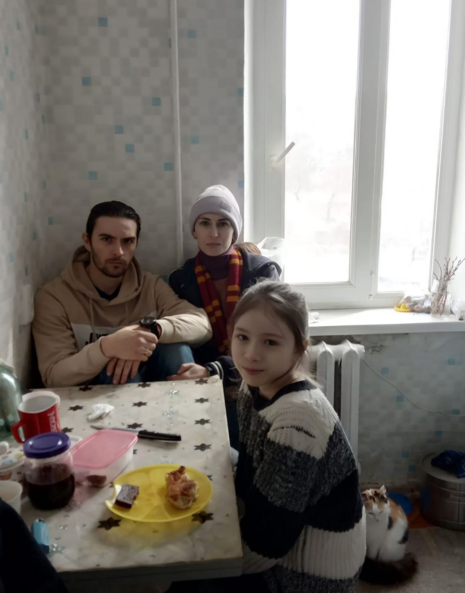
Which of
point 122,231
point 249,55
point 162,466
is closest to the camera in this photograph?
point 162,466

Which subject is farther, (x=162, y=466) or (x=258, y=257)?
(x=258, y=257)

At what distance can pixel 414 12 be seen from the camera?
215cm

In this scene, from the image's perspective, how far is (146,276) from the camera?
1874 mm

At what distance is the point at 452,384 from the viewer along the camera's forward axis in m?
2.27

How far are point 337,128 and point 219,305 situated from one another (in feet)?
3.13

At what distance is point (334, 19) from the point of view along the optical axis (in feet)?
7.04

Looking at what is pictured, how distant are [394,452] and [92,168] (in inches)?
68.6

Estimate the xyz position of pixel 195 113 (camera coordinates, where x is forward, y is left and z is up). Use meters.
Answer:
(1.92, 0.14, 0.68)

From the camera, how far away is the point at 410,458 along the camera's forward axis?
231cm

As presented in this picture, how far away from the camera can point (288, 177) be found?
2266 millimetres

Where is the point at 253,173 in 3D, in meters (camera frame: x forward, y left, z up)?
(2.25, -0.09, 0.54)

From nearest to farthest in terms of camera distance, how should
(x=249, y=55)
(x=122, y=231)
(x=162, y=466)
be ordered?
(x=162, y=466) → (x=122, y=231) → (x=249, y=55)

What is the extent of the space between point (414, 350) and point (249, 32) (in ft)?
4.81

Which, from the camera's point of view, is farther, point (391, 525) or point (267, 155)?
point (267, 155)

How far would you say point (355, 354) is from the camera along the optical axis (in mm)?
2049

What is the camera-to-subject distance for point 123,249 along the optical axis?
1762mm

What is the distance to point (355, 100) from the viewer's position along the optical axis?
2.20 metres

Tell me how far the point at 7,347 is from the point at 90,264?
439mm

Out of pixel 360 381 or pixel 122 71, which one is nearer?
pixel 122 71

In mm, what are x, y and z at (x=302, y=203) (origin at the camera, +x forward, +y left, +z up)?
(2295, -308, 410)

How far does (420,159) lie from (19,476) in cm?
201

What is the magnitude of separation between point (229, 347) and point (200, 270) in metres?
0.30
